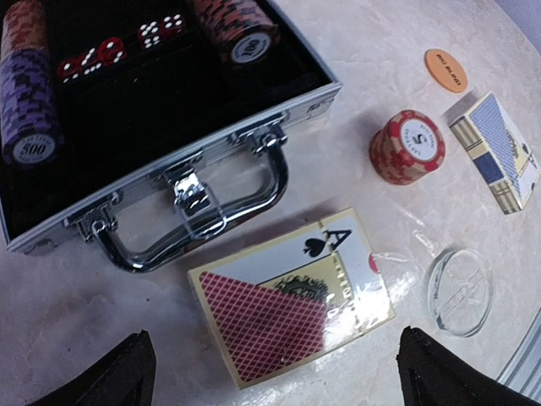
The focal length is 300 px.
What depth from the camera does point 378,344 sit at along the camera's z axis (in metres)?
0.16

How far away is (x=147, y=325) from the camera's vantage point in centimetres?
14.3

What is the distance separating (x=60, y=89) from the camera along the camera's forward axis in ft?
0.48

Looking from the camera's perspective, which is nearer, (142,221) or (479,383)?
(479,383)

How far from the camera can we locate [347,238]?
15.0cm

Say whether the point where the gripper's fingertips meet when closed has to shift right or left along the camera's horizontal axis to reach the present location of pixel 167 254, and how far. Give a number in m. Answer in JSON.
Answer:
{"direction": "left", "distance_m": 0.054}

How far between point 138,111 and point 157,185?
57 millimetres

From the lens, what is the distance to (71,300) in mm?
138

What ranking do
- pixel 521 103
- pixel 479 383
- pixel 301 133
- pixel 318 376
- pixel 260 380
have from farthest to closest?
1. pixel 521 103
2. pixel 301 133
3. pixel 318 376
4. pixel 260 380
5. pixel 479 383

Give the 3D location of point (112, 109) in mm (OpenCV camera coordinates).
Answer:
(-100, -59, 163)

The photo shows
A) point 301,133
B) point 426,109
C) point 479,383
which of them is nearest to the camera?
point 479,383

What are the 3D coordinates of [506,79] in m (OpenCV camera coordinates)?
(0.268, -0.141, 0.245)

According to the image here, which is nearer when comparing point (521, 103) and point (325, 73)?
point (325, 73)

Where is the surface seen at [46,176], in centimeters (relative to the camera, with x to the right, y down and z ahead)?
(-13.2, -1.6, 14.0)

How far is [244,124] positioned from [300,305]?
0.302ft

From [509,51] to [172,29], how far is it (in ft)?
1.30

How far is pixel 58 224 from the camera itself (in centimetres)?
12.1

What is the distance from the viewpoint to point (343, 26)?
0.22 m

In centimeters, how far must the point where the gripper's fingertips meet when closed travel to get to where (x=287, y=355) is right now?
4.5

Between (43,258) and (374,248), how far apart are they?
0.20 m

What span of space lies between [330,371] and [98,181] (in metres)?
0.16

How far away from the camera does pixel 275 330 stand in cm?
13.4

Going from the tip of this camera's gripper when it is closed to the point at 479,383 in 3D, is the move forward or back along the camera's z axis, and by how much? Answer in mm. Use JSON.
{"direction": "back", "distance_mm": 42}

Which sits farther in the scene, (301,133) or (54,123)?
(301,133)

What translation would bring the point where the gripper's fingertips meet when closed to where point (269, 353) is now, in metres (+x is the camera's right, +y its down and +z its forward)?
(-0.002, 0.021, 0.036)

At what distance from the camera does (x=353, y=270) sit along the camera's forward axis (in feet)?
0.48

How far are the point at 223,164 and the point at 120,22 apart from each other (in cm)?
13.3
